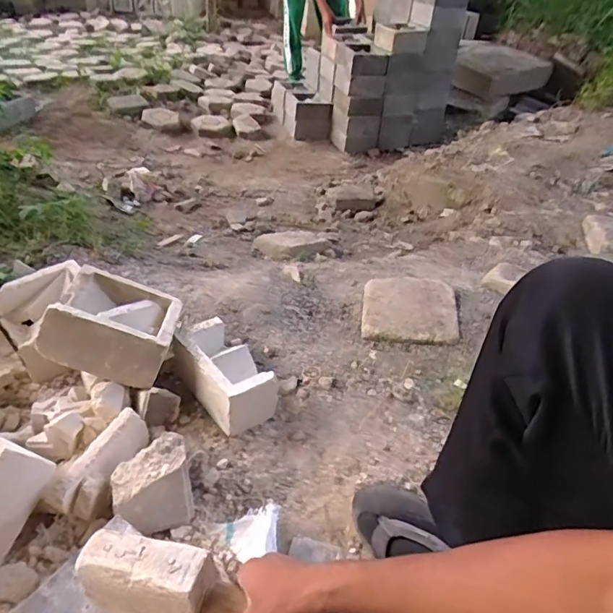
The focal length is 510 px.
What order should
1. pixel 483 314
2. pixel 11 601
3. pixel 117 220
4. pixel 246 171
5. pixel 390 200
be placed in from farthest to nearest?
pixel 246 171, pixel 390 200, pixel 117 220, pixel 483 314, pixel 11 601

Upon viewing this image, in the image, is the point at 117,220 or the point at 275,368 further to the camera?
the point at 117,220

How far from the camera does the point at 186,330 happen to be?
94.2 cm

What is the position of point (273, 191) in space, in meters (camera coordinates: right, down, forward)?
(-0.144, -0.504, 2.210)

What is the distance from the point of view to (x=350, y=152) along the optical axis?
8.708ft

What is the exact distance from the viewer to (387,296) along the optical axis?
112.7 cm

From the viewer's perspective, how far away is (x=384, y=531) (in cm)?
67.9

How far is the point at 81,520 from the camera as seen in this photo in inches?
28.16

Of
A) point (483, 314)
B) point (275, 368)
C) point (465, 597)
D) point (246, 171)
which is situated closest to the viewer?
point (465, 597)

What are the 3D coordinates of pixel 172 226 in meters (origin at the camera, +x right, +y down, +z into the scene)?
(-0.508, -0.303, 1.914)

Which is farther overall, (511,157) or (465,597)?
(511,157)

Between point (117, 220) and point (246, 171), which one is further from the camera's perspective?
point (246, 171)

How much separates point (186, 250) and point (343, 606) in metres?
1.383

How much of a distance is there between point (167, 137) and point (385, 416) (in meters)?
2.130

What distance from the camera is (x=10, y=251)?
1.259 m

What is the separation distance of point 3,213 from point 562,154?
1.936 meters

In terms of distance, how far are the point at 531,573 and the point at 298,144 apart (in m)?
2.511

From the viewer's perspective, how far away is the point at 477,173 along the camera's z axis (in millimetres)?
1810

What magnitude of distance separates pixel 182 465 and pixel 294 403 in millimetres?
273

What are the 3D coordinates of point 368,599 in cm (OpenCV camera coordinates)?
(5.2, 24.5, 42.3)

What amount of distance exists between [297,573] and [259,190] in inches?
75.07

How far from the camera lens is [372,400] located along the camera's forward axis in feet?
3.089

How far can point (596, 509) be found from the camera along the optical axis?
1.269 feet
